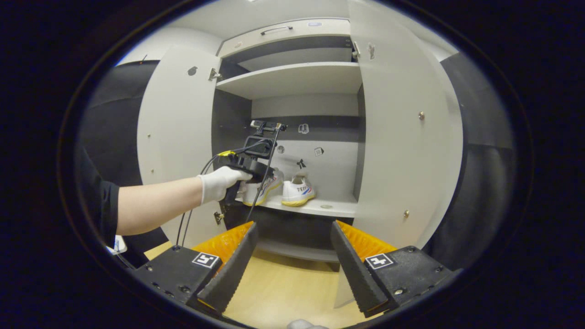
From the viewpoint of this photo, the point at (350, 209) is 368 mm away.
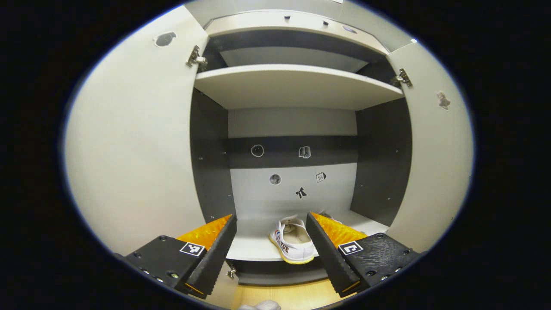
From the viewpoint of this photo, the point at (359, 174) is 486 mm away.
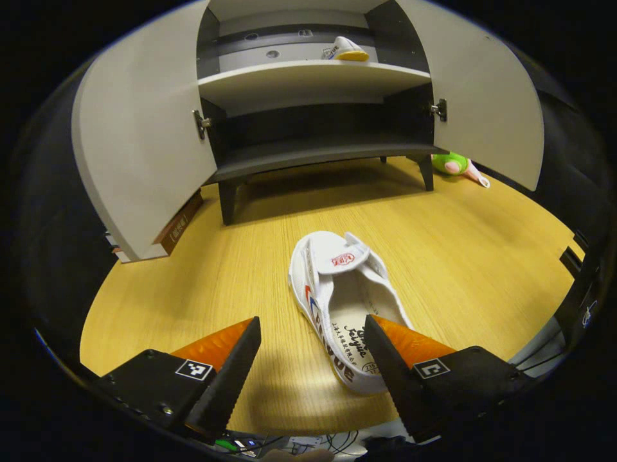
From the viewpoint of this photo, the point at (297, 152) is 358 mm away.
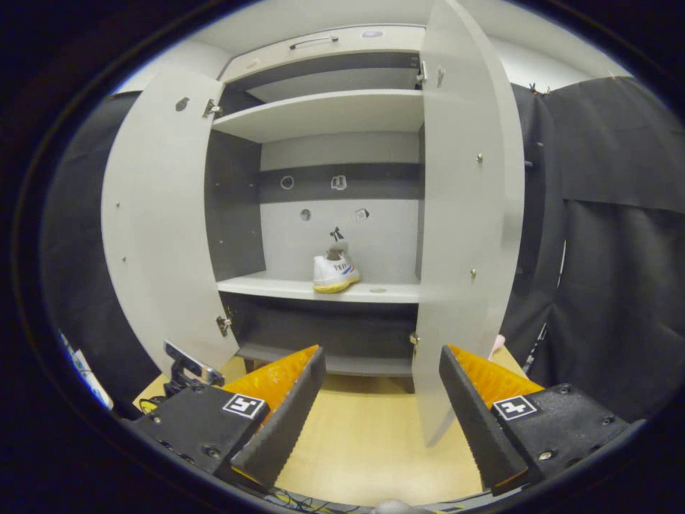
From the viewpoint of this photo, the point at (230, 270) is 561 mm away.
